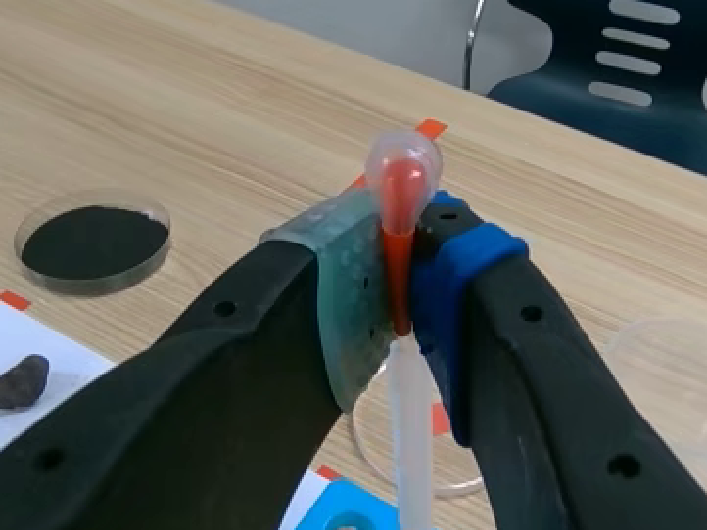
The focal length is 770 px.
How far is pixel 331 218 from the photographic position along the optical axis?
0.363ft

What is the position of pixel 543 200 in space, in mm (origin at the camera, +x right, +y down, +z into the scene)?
(142, -48, 562)

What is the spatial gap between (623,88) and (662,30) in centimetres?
13.0

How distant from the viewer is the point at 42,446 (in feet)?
0.23

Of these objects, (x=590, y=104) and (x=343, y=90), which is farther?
(x=590, y=104)

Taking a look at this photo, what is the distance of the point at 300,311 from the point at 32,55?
0.67 meters

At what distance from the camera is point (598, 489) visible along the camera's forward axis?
2.45 inches

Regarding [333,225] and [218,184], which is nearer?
[333,225]

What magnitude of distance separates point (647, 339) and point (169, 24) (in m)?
0.57

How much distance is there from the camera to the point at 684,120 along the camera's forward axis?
1.20m

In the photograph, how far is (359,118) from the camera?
24.95 inches

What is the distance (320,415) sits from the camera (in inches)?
4.24

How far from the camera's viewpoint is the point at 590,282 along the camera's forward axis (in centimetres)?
49.7

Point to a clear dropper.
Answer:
(404,178)

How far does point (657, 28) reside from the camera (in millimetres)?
1147

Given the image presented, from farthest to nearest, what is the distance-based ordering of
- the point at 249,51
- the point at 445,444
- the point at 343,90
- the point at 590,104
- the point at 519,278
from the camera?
the point at 590,104 → the point at 249,51 → the point at 343,90 → the point at 445,444 → the point at 519,278

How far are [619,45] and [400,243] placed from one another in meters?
1.21

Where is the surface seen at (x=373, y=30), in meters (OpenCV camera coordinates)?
(0.034, -0.409, 1.322)
